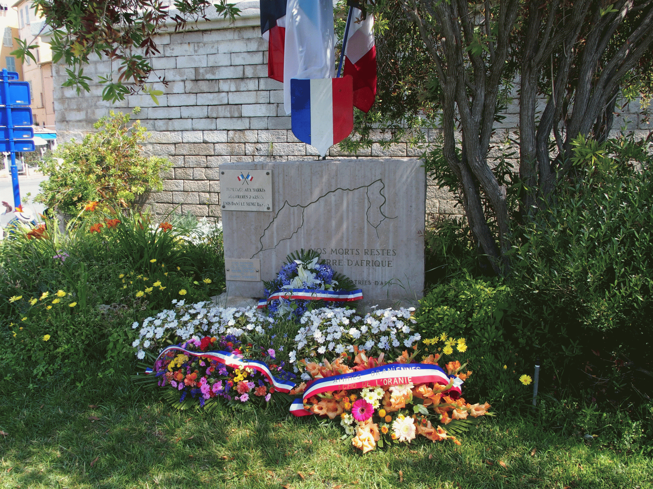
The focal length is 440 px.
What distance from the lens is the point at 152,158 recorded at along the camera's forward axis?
23.0 ft

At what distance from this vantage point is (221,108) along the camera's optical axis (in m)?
6.84

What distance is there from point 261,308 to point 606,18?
10.1ft

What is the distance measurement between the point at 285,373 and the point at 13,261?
2882 millimetres

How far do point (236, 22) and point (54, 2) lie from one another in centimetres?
439

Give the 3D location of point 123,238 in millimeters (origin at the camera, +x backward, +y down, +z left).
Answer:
(-4082, -55, 1875)

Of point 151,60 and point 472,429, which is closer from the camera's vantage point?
point 472,429

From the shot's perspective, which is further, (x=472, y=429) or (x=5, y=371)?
(x=5, y=371)

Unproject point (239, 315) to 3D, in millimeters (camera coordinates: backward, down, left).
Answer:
(-3053, 489, 602)

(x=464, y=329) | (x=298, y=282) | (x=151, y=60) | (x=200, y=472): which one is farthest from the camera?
(x=151, y=60)

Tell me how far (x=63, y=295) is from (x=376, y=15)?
3.04 meters

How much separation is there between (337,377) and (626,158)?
209 centimetres

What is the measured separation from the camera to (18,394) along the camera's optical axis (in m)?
2.81

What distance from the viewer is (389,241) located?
3600 millimetres

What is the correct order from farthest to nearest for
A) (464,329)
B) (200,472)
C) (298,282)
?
1. (298,282)
2. (464,329)
3. (200,472)

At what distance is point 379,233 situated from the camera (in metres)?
3.61

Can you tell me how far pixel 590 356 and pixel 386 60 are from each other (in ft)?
9.79

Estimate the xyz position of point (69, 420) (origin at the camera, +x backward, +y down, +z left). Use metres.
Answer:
(-2.54, 1.01, 1.47)

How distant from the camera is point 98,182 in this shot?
6.66 meters

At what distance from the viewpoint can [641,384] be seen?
2275mm

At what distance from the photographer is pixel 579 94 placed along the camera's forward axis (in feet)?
9.58

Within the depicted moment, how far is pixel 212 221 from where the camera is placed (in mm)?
7016

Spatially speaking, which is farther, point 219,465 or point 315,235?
point 315,235
